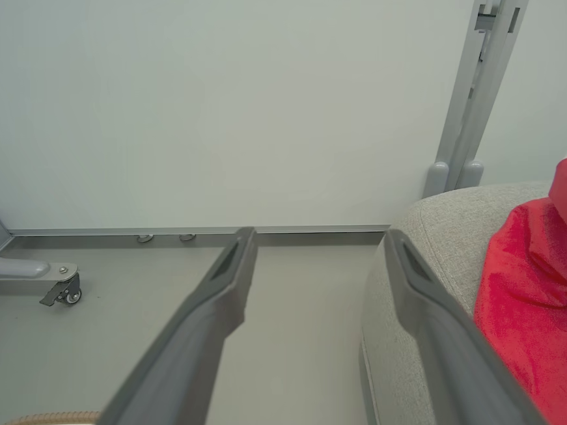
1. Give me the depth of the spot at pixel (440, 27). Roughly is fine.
18 in.
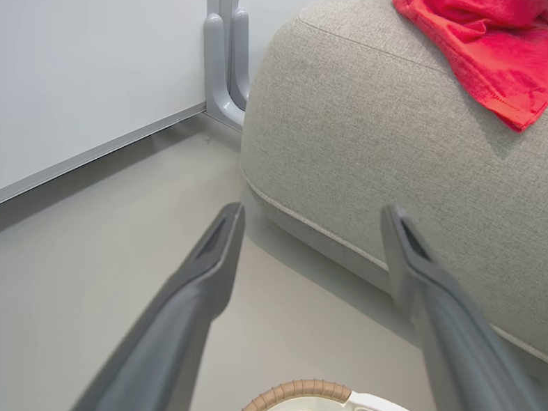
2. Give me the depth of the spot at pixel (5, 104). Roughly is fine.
16 in.
